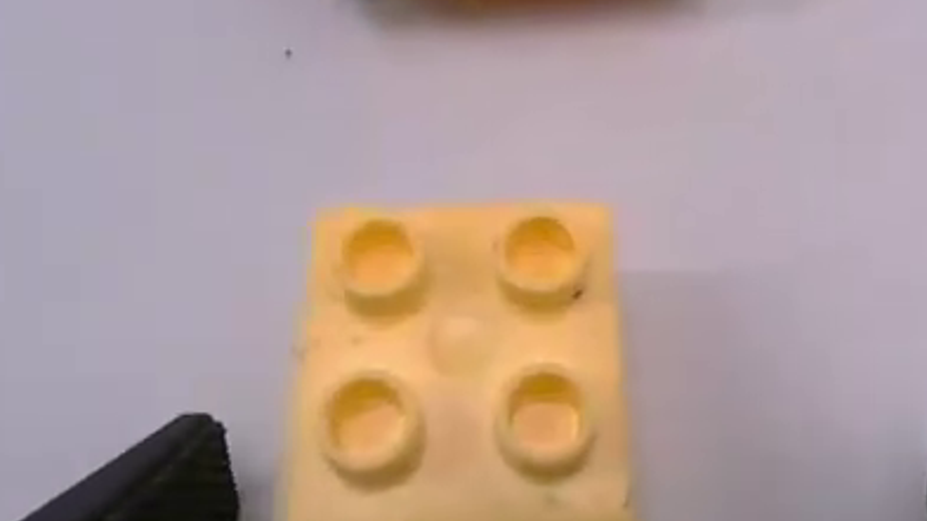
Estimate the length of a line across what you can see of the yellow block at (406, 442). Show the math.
True size ≈ 3.0 cm
Edges: (288, 442), (626, 442)
Size in pixels = 626 - 288 = 338 px
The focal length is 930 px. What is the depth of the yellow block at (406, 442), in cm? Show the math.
Depth = focal length · true size / size in pixels = 930 · 3.0 / 338 = 8.3 cm
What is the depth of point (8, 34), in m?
0.14
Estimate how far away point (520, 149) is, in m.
0.13
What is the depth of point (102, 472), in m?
0.08
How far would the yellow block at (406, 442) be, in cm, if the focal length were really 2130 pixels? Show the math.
Depth = focal length · true size / size in pixels = 2130 · 3.0 / 338 = 18.9 cm
